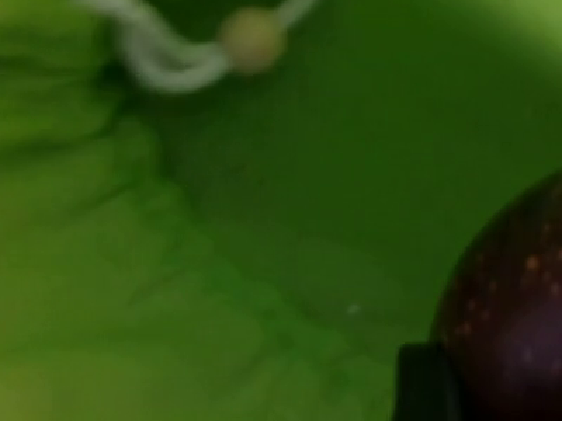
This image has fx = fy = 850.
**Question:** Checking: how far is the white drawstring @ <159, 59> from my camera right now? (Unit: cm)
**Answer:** 19.4 cm or so.

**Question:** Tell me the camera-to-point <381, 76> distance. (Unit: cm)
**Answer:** Around 20.2 cm.

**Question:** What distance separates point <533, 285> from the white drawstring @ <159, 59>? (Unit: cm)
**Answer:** About 11.8 cm apart.

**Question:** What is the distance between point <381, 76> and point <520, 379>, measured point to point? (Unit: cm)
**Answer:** About 11.7 cm, straight-line.

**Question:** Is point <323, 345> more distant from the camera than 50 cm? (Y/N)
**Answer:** N

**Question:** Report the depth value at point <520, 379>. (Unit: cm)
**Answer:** Maybe 9.7 cm.

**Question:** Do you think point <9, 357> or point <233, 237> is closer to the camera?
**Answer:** Point <9, 357> is closest.

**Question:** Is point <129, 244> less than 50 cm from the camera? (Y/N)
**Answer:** Y

